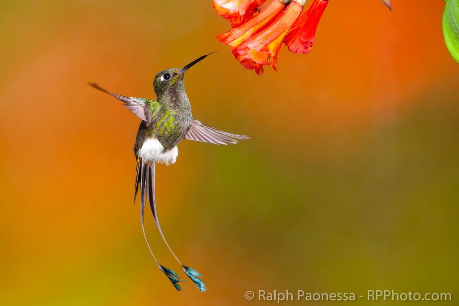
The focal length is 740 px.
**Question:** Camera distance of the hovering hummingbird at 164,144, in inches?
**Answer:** That's 11.8 in.

